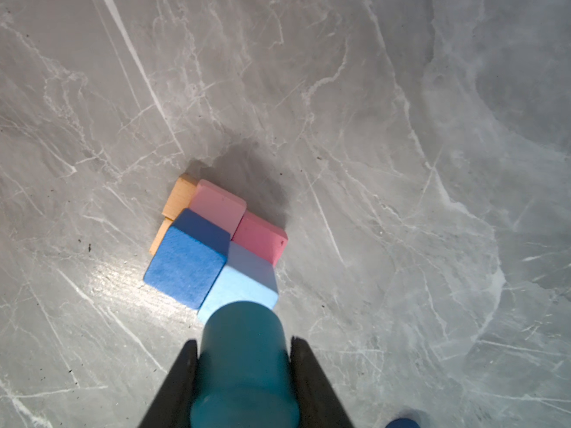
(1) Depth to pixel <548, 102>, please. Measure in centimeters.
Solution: 19.9 cm
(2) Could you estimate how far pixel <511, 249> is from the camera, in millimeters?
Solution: 223 mm
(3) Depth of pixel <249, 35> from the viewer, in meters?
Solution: 0.163 m
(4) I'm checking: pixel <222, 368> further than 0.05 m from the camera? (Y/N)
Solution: Y
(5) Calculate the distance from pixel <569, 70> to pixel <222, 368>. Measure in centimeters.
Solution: 25.1 cm
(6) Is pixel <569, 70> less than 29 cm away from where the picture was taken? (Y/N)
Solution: Y
